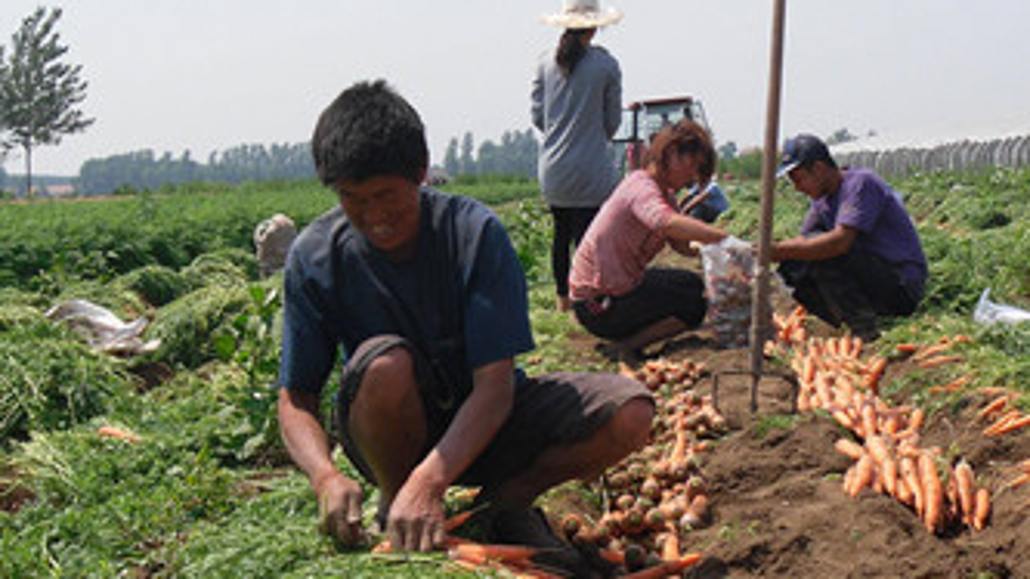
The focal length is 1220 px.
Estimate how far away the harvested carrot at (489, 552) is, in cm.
338.9
